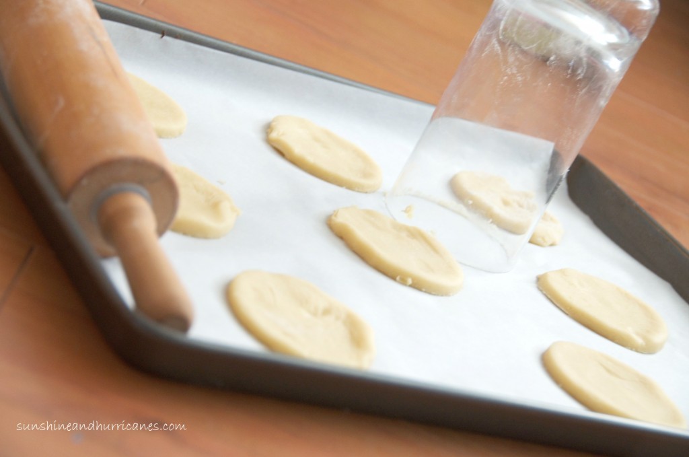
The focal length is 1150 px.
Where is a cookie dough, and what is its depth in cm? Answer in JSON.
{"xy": [300, 320], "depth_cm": 54.8}
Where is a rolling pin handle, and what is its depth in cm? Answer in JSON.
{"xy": [144, 258], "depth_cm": 47.0}
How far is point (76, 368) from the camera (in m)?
0.48
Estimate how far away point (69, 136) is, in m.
0.51
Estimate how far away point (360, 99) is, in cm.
78.9
